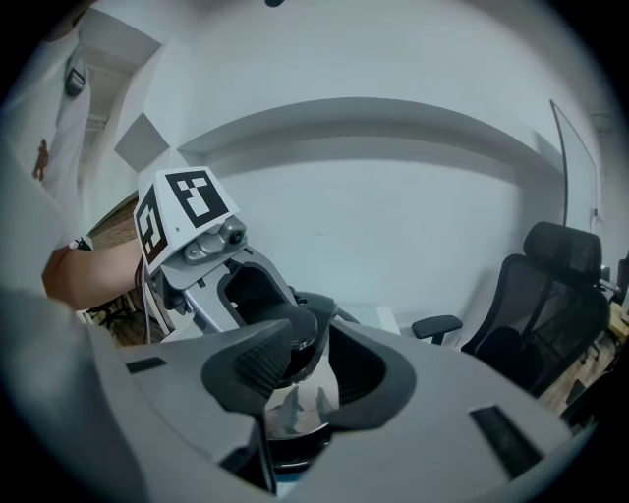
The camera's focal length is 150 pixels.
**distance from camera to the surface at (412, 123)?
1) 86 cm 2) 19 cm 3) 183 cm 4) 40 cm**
4) 40 cm

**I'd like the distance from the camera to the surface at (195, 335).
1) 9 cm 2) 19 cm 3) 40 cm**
3) 40 cm

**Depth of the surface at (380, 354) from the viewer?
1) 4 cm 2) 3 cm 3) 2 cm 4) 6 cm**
4) 6 cm

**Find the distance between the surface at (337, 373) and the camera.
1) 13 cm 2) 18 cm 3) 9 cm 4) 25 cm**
3) 9 cm

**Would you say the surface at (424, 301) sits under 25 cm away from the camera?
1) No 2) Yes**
1) No

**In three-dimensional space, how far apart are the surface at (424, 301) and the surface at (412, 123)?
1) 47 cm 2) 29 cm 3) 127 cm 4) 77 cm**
4) 77 cm

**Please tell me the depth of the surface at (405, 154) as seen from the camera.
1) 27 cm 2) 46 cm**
2) 46 cm

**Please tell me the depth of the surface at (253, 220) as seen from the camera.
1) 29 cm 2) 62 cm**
2) 62 cm

